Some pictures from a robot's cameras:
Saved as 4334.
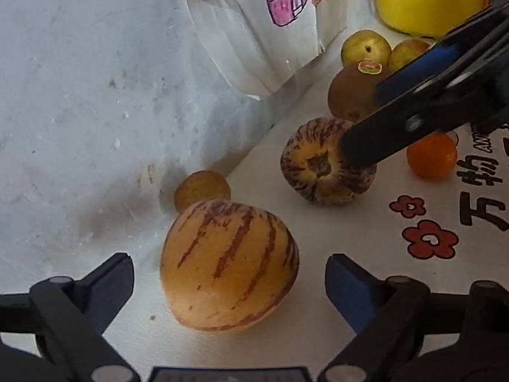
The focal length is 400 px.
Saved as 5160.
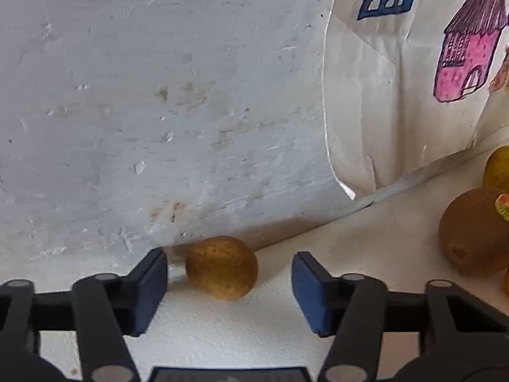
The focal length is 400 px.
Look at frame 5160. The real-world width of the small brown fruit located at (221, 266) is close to 3.0 centimetres.
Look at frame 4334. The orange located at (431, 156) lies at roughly 22.2 centimetres from the camera.
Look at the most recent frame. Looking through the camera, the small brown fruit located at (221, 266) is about 15.3 centimetres away.
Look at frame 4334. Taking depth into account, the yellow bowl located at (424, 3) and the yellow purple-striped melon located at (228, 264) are 50.4 centimetres apart.
